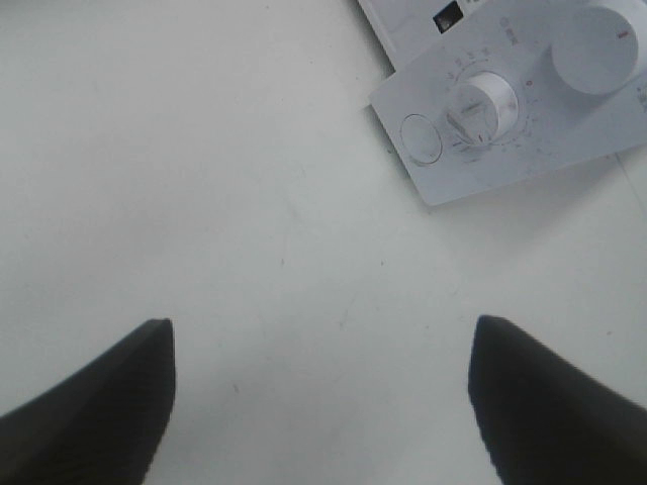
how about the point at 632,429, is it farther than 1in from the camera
Yes.
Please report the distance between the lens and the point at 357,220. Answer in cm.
Around 36.4cm.
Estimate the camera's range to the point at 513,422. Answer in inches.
Around 3.9in.
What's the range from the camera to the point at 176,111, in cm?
Around 32.2cm.
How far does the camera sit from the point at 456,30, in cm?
Around 27.9cm.
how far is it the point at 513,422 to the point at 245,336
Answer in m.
Around 0.235m.
